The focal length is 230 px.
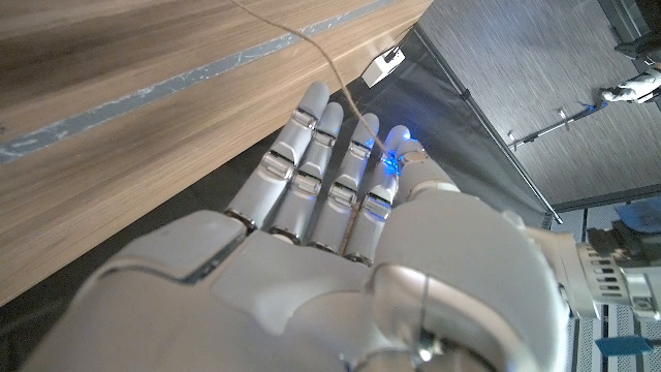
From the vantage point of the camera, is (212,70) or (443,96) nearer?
(212,70)

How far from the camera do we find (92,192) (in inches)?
9.57

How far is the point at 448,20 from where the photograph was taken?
1.651m

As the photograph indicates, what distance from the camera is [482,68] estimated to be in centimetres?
168.1

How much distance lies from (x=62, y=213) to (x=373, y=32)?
0.551 metres

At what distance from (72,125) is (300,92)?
13.27 inches

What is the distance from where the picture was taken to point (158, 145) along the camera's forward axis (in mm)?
259

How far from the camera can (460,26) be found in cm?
163.2

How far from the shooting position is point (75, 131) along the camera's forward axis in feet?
0.569

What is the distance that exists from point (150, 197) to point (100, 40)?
26.8cm

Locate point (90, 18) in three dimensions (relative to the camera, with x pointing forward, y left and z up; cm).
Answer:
(12.6, 13.3, 8.9)

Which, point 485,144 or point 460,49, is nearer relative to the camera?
point 485,144

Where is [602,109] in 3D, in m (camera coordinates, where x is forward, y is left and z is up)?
(1.414, -1.652, 0.485)

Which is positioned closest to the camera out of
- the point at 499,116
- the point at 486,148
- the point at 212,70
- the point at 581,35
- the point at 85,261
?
the point at 212,70

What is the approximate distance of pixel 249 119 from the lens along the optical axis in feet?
1.252

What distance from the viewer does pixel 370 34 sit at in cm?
47.7

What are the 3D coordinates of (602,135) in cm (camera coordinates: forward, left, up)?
(147.6, -172.5, 34.7)

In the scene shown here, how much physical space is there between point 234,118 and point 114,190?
0.546ft

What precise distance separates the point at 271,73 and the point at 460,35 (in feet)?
6.236

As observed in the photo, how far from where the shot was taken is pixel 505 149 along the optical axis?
88.9 cm

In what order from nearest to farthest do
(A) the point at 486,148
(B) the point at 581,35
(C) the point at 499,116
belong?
(A) the point at 486,148
(B) the point at 581,35
(C) the point at 499,116

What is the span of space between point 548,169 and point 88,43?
2.421 meters

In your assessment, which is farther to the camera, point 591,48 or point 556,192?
point 556,192
